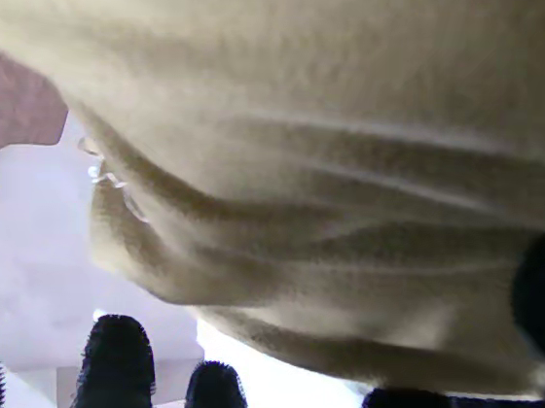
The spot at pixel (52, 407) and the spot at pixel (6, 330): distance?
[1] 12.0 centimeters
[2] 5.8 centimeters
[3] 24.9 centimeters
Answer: [1]
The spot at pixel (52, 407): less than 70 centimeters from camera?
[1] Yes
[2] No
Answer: [1]
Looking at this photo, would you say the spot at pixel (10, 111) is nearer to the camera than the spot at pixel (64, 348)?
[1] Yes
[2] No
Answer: [1]
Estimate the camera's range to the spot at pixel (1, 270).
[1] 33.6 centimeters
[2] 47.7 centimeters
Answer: [2]
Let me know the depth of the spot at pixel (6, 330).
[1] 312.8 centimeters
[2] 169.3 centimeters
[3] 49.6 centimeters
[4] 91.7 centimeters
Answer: [3]
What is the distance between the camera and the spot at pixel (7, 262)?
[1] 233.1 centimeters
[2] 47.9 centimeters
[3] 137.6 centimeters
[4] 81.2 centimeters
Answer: [2]
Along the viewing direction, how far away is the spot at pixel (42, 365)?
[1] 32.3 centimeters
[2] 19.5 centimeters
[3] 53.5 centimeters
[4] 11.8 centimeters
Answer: [3]
